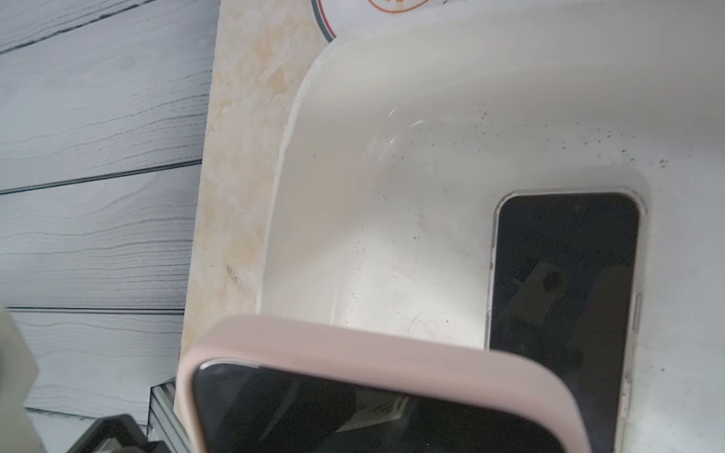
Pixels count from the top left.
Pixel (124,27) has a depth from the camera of 18.7 inches.
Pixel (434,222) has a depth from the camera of 10.5 inches.
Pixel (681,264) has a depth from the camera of 6.9 inches.
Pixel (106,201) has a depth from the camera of 19.6 inches.
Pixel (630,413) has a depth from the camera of 7.3 inches.
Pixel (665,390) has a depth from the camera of 6.9 inches.
